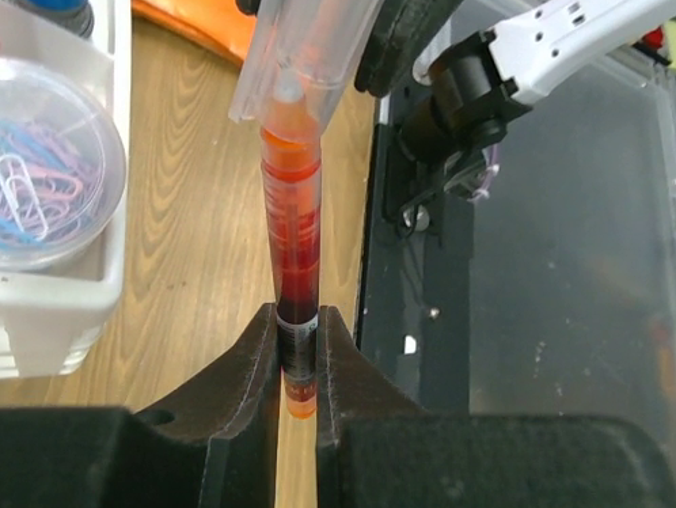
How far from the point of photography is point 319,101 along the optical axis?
2.96 inches

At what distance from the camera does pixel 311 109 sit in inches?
3.04

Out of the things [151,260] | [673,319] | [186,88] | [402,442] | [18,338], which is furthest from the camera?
[673,319]

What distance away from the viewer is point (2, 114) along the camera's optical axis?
0.150 m

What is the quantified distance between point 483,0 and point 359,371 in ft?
2.435

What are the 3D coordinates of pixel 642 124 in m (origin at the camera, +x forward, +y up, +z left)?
(0.822, 0.200, -0.469)

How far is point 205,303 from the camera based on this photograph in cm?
42.0

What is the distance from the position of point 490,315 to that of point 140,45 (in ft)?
1.399

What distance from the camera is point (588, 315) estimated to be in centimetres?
63.6

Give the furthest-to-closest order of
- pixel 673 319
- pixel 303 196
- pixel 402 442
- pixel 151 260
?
1. pixel 673 319
2. pixel 151 260
3. pixel 303 196
4. pixel 402 442

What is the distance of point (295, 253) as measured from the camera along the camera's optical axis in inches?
4.20

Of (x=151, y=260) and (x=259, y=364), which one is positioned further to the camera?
(x=151, y=260)

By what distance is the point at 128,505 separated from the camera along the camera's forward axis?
0.033 metres

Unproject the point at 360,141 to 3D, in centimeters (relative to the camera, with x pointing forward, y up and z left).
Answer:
(54.4, 11.5, -2.3)

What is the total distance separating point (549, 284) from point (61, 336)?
541mm

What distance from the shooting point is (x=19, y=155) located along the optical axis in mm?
158

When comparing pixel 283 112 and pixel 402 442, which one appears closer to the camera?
pixel 402 442

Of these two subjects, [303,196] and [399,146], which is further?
[399,146]

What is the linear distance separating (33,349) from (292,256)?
0.179 meters

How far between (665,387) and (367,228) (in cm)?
45.2

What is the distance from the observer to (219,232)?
1.449 ft

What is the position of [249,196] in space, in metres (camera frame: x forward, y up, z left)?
(0.464, 0.051, 0.078)

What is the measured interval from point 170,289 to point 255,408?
351 millimetres
